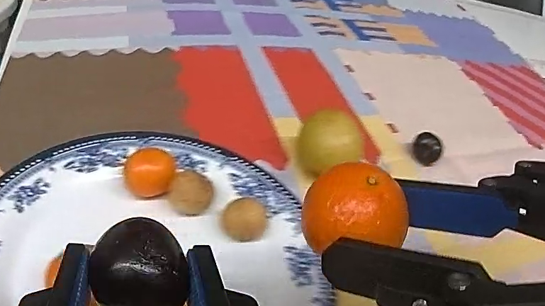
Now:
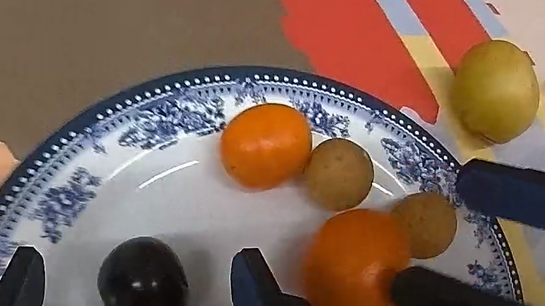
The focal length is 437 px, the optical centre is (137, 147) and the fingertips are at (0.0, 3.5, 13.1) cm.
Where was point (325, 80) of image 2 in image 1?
[196, 140]
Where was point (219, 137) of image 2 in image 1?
[122, 168]
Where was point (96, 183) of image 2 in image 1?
[48, 186]
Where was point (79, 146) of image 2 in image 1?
[40, 167]
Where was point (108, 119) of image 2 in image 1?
[59, 155]
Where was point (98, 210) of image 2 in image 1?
[47, 200]
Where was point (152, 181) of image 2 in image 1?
[80, 189]
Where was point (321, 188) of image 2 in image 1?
[176, 193]
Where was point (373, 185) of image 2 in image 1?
[214, 197]
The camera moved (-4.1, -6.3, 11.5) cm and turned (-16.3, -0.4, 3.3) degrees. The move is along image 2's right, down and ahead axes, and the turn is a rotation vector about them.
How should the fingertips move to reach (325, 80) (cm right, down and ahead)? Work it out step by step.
Same point in image 1: (196, 140)
Lens distortion: too large to triangulate
Estimated depth ≈ 17.5 cm
Right of the camera ≈ 8.1 cm
Down from the camera ≈ -2.9 cm
Offset = (right, down, depth) - fingertips = (8.1, -2.9, 17.5) - (0.0, 3.5, 13.1) = (8.1, -6.4, 4.4) cm
Between the fingers? no
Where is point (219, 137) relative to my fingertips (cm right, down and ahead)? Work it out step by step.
Same point in image 1: (122, 168)
Lens distortion: small
Corrected for the turn = (122, 168) rotated by (16.3, 0.4, -3.3) degrees = (122, 43)
Shift in x = 122 - 219 = -97 px
Pixels from centre = 122 - 137 = -15 px
Depth = (focal length · move right - pixels from centre · move ahead) / shift = (437 · (-4.1) - (-15) · 11.5) / (-97) = (-1791.7 - (-172.5)) / (-97) = -1619.2 / (-97) = 16.7 cm
Right of the camera = (x - centre x) · depth / focal length = (219 - 137) · 16.7 / 437 = 3.1 cm
Down from the camera = (y - centre y) · depth / focal length = (137 - 147) · 16.7 / 437 = -0.4 cm
Offset = (right, down, depth) - fingertips = (3.1, -0.4, 16.7) - (0.0, 3.5, 13.1) = (3.1, -3.9, 3.6) cm
Between the fingers? no
